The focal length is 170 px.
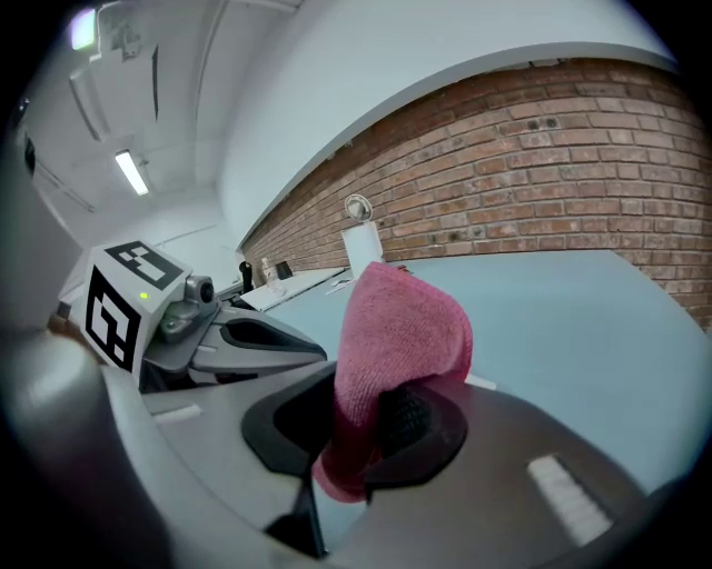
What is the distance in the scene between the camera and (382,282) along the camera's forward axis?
0.10 metres

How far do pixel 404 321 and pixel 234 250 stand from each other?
4053 mm

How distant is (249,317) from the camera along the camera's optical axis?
15.2cm

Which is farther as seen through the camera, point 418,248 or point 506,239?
point 418,248

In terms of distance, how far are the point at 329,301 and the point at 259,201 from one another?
1464 mm

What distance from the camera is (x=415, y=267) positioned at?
652 millimetres

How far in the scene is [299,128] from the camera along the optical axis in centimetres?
74.5

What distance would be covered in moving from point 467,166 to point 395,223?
396 millimetres

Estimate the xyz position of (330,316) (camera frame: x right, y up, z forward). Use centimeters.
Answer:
(-7.8, -10.0, 45.6)

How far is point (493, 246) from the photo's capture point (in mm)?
525

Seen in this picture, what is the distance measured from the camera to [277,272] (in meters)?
1.40

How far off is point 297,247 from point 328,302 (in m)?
1.09

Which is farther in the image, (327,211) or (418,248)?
(327,211)

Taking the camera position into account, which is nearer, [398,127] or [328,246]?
[398,127]

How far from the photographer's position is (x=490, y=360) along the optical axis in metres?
0.17

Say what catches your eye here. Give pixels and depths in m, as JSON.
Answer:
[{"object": "pink cloth", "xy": [395, 333], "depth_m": 0.089}]

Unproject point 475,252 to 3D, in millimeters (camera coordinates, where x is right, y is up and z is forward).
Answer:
(457, 108, 579)

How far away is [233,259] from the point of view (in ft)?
10.10
